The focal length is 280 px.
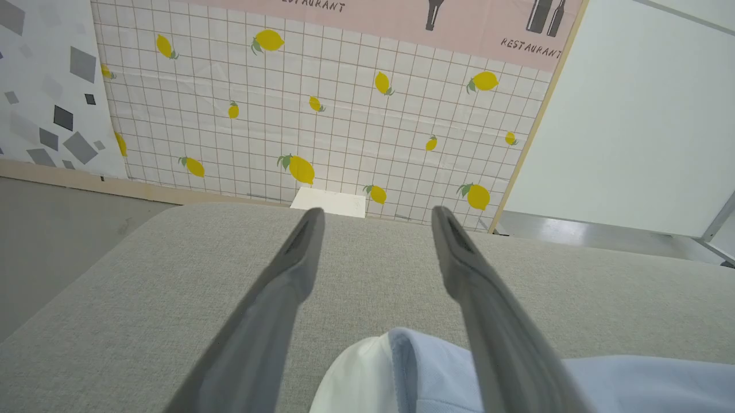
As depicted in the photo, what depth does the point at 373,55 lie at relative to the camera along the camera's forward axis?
74.9cm

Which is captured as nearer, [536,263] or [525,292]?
[525,292]

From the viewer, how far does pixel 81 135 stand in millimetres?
850

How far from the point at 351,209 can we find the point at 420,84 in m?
0.413

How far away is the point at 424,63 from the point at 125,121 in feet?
2.968

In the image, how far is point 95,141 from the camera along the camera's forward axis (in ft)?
2.818

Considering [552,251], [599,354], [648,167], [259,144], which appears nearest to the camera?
[599,354]

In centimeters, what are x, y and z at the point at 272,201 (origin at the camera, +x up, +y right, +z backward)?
(-1.7, -31.6, -95.6)

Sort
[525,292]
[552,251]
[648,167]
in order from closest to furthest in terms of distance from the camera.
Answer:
[525,292] < [552,251] < [648,167]

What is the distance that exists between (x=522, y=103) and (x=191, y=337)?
0.919m

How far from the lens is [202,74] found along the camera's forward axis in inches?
30.28

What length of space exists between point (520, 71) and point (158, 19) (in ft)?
3.205

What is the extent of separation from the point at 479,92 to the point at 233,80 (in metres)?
0.693

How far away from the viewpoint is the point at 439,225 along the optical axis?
0.098 metres

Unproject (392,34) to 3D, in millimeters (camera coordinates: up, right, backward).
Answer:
(422, 71, -726)

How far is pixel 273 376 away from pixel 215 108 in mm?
910

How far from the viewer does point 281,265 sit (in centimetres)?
8.3

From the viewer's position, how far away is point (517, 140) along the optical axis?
85.2 cm

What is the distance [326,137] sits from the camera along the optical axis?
2.808 ft

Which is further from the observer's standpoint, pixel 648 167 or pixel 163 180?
pixel 648 167

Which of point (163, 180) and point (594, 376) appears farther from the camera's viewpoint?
point (163, 180)

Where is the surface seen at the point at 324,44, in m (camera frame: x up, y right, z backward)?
(0.401, -0.106, -0.735)

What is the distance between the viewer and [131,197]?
964mm
